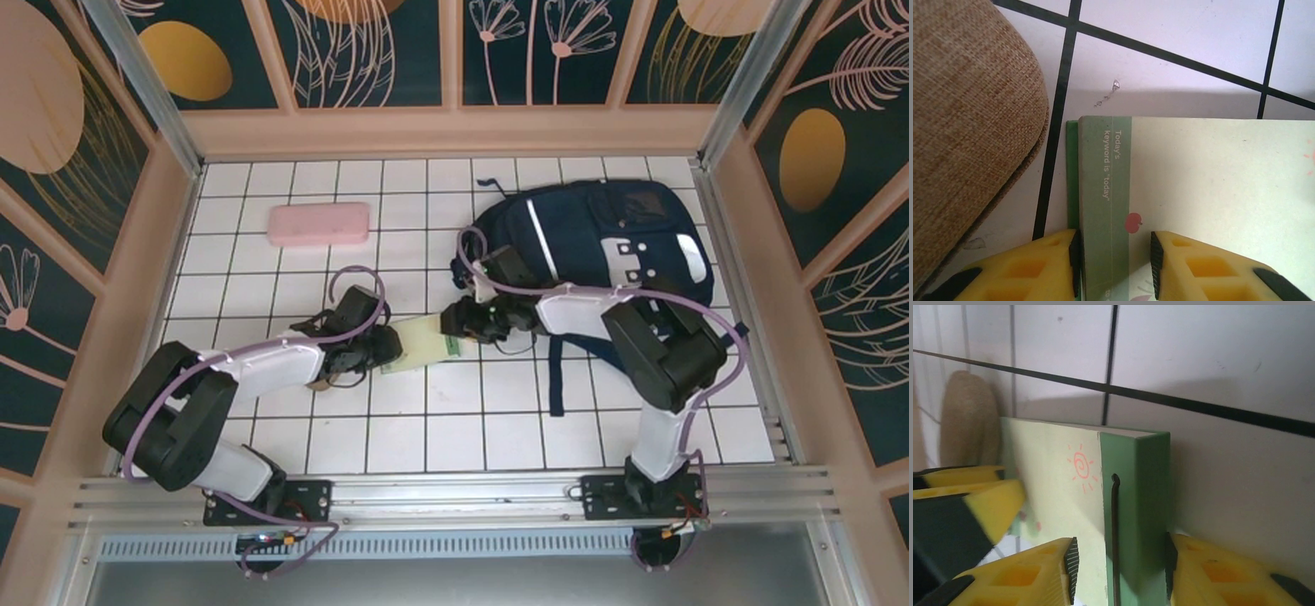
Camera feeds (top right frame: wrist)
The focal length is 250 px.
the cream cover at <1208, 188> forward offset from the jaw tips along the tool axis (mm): 12
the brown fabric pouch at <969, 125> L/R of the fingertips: left
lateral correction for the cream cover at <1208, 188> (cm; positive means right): +4
